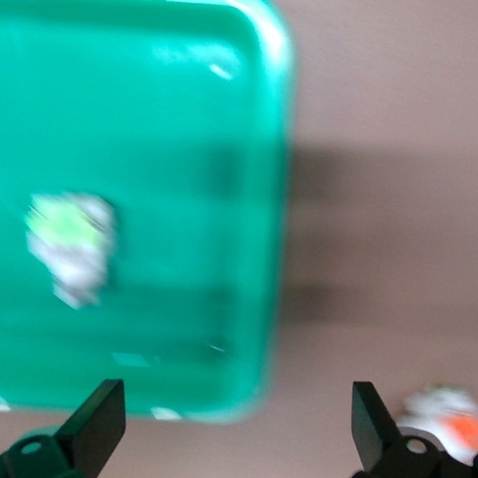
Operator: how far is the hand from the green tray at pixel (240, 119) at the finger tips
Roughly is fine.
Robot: roughly 0.15m
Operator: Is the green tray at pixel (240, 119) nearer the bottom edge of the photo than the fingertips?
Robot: no
